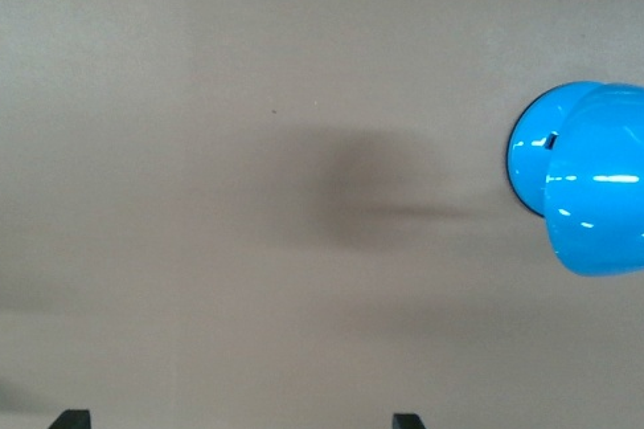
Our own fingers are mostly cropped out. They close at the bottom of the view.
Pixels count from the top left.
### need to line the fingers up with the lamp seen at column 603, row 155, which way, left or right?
Right

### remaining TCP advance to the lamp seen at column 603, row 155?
Approximately 132 millimeters

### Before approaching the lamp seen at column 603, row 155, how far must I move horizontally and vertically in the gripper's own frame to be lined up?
Right 195 millimeters and up 91 millimeters

